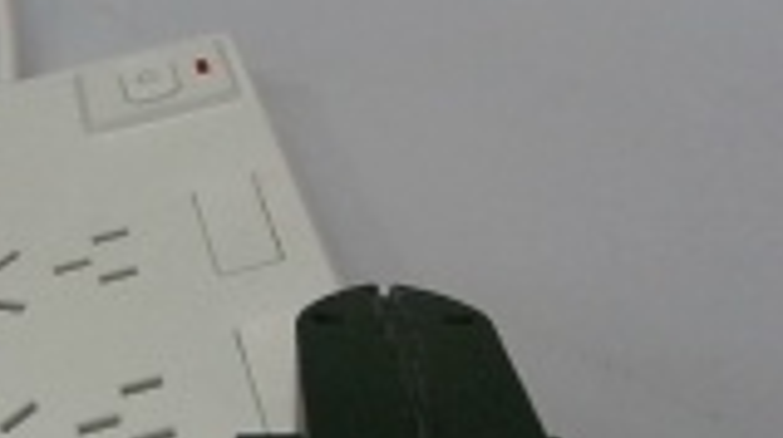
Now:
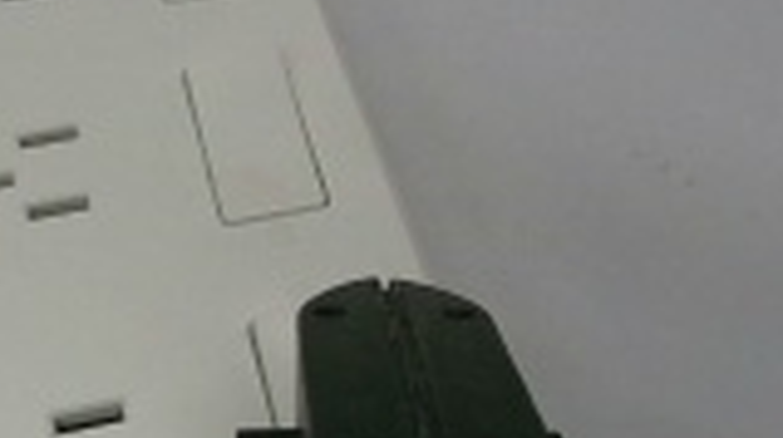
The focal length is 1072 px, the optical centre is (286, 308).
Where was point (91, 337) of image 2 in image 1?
out of view
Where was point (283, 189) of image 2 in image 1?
hidden
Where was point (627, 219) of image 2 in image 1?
[580, 406]
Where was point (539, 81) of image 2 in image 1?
[508, 301]
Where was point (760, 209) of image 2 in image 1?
[683, 391]
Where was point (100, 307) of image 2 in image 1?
out of view
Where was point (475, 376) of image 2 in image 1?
on the gripper
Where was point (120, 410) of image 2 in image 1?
out of view
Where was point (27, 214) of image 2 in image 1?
out of view
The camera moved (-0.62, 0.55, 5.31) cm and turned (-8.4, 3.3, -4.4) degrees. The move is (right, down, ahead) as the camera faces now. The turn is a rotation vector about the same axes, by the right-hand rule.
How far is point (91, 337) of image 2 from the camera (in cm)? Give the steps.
Same point in image 1: out of view, so can't triangulate
Depth ≈ 12.2 cm
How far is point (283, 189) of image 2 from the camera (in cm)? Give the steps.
Same point in image 1: hidden, so can't triangulate
Depth ≈ 13.3 cm
